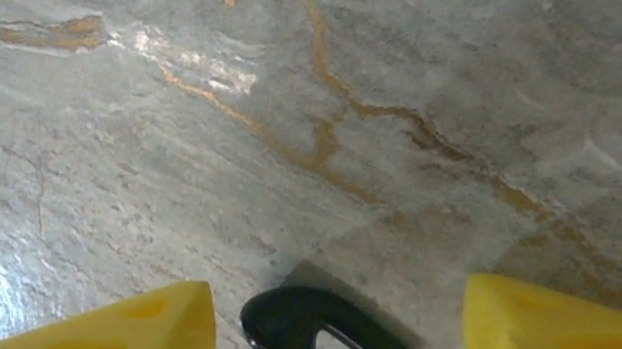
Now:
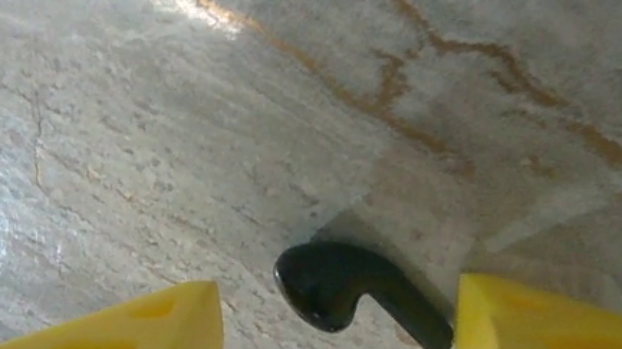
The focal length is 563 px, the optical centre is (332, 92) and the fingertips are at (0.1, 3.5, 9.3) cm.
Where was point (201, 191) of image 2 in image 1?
[177, 242]
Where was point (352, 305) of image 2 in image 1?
[312, 339]
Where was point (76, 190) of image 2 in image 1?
[73, 243]
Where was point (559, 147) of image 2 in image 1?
[472, 196]
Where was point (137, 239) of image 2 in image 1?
[125, 288]
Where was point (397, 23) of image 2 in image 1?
[323, 92]
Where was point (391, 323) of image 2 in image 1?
out of view
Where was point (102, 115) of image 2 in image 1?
[93, 176]
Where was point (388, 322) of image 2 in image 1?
out of view
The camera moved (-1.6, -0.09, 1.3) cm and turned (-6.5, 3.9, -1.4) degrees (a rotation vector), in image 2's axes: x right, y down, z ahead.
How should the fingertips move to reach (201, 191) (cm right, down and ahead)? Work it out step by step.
In image 1: (177, 242)
Lens distortion: small
With the camera's turn undone = (177, 242) rotated by (6.5, -3.9, 1.4) degrees = (136, 173)
Disparity in x = 136 - 201 = -65 px
Pixels from centre = 136 - 332 = -196 px
Depth = (focal length * move right - pixels from centre * move ahead) / disparity = (563 * (-1.6) - (-196) * 1.3) / (-65) = (-900.8 - (-254.8)) / (-65) = -646 / (-65) = 9.9 cm
Right of the camera = (x - centre x) * depth / focal length = (201 - 332) * 9.9 / 563 = -2.3 cm
Down from the camera = (y - centre y) * depth / focal length = (191 - 92) * 9.9 / 563 = 1.7 cm
Offset = (right, down, depth) - fingertips = (-2.3, 1.7, 9.9) - (0.1, 3.5, 9.3) = (-2.4, -1.8, 0.6) cm
Is that point where the fingertips would close? maybe
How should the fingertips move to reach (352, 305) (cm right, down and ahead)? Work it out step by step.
In image 1: (312, 339)
Lens distortion: small
With the camera's turn undone = (312, 339) rotated by (6.5, -3.9, 1.4) degrees = (270, 266)
Disparity in x = 270 - 352 = -82 px
Pixels from centre = 270 - 332 = -62 px
Depth = (focal length * move right - pixels from centre * move ahead) / disparity = (563 * (-1.6) - (-62) * 1.3) / (-82) = (-900.8 - (-80.6)) / (-82) = -820.2 / (-82) = 10.0 cm
Right of the camera = (x - centre x) * depth / focal length = (352 - 332) * 10.0 / 563 = 0.4 cm
Down from the camera = (y - centre y) * depth / focal length = (305 - 92) * 10.0 / 563 = 3.8 cm
Offset = (right, down, depth) - fingertips = (0.4, 3.8, 10.0) - (0.1, 3.5, 9.3) = (0.3, 0.3, 0.7) cm
Is that point where the fingertips would close? yes
